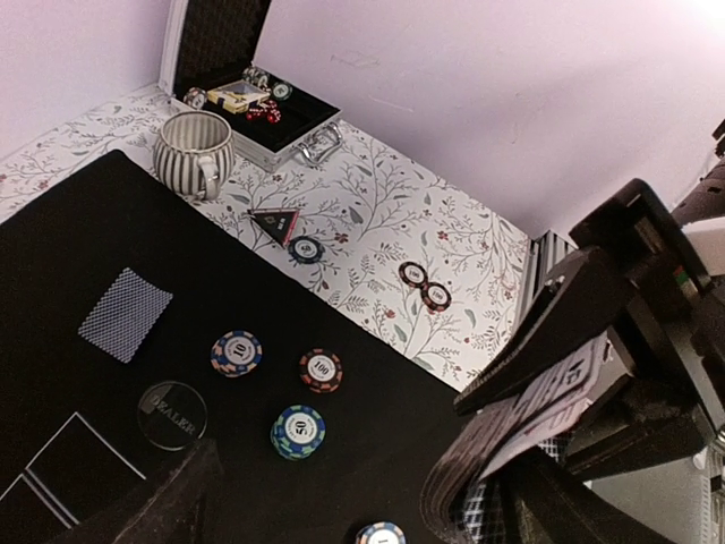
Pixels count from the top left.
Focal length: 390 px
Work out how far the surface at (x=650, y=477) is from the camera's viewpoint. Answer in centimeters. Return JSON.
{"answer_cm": 40}
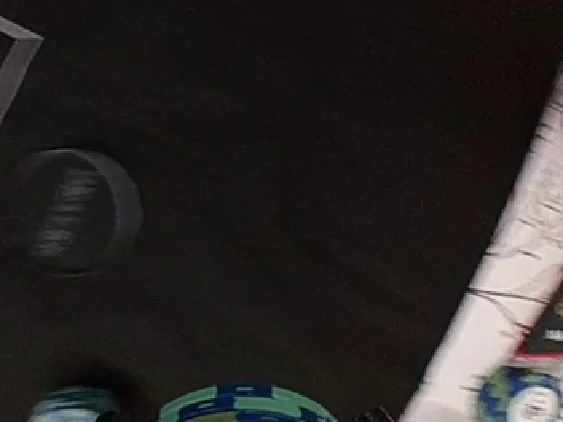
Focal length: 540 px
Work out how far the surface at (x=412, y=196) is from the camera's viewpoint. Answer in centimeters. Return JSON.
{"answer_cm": 25}
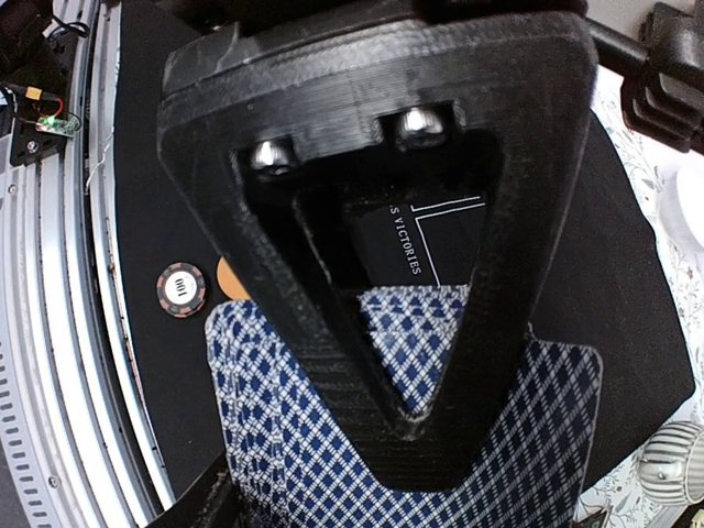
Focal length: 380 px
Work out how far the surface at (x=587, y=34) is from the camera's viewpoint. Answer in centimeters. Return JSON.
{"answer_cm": 3}
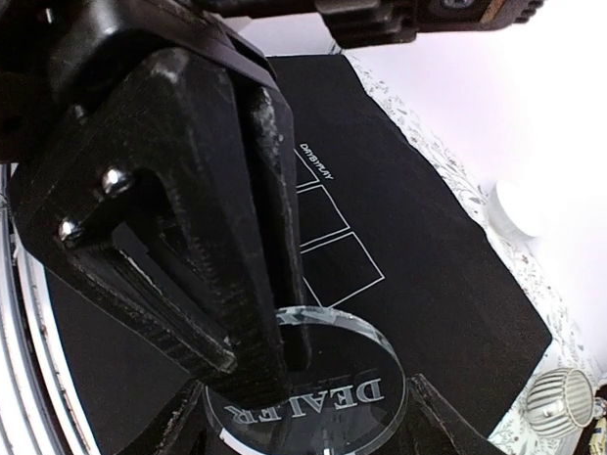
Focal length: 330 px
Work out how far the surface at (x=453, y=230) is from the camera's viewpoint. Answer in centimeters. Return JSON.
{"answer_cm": 49}
